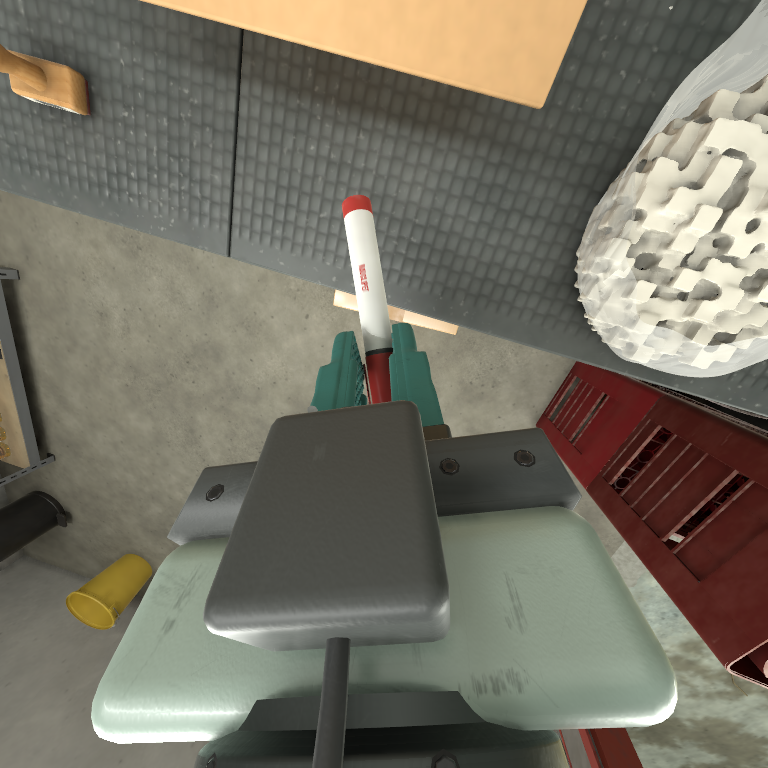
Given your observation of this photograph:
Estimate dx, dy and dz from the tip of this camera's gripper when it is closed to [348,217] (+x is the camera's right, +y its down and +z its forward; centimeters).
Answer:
(-1.6, -7.3, -0.2)

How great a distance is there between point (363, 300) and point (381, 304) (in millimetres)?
10

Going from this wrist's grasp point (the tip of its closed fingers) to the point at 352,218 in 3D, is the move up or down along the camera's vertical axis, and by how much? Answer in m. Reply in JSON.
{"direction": "up", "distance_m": 0.072}

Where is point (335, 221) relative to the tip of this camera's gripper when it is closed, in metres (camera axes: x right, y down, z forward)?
(-0.042, -0.134, 0.106)

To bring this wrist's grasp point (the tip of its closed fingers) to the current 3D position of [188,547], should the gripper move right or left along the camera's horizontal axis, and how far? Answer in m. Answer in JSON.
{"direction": "left", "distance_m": 0.040}

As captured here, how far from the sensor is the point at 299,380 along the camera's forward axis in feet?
3.772

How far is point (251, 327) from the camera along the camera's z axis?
1103 mm

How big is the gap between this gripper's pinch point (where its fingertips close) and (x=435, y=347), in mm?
897

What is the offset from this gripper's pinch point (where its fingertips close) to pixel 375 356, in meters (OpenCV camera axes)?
(-0.001, 0.005, -0.004)

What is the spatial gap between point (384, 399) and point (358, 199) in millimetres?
111

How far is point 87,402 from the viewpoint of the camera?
1.352 meters

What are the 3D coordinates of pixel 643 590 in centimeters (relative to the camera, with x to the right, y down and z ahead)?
(116.9, 93.0, 125.0)

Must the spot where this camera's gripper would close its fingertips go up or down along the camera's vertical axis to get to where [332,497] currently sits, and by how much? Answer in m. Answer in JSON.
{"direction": "down", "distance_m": 0.037}

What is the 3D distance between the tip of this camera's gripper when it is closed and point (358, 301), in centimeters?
2.9

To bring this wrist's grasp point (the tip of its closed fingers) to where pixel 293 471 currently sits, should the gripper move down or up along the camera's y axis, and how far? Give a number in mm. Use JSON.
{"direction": "down", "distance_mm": 35}

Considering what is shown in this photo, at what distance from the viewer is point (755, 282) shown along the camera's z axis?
19.2cm

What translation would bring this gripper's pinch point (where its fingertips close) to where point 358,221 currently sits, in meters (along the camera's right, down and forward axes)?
(-0.010, -0.070, -0.004)

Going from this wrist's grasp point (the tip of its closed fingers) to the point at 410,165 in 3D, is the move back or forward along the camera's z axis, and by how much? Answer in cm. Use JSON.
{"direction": "forward", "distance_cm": 8.3}

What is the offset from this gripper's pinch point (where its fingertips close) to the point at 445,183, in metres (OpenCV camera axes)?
(0.057, -0.154, 0.084)

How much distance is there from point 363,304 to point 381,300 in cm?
1.0
